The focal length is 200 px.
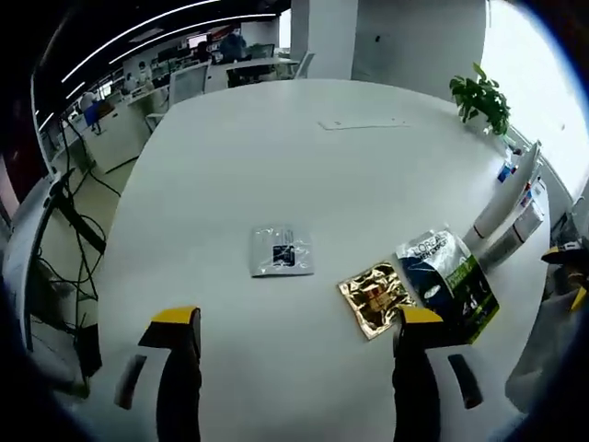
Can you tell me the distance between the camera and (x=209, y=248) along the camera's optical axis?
7.97 inches

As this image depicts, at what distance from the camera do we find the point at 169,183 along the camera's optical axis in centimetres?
27.4

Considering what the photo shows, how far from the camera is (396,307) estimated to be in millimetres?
161

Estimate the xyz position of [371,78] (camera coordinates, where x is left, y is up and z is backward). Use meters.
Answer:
(-1.254, 2.436, -2.517)

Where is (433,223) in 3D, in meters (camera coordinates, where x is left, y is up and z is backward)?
(-0.189, -0.004, -0.227)

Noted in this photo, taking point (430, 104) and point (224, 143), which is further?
point (430, 104)

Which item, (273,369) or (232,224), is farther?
(232,224)

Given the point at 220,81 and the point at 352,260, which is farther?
the point at 220,81

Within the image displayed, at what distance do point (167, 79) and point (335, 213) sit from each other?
8.330 feet

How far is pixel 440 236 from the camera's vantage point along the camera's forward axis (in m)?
0.21

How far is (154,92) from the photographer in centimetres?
141.3

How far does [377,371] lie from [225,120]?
0.56 meters

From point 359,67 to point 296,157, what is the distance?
3675mm

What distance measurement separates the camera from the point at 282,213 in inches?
9.25

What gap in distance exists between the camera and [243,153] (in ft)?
1.05

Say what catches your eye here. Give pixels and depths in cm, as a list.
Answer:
- dark green pouch (451, 279): 16.9 cm
- gold sachet (373, 296): 16.9 cm
- silver sachet (282, 250): 20.2 cm

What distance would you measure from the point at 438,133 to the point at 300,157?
0.49 meters

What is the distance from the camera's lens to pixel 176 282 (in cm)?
17.4
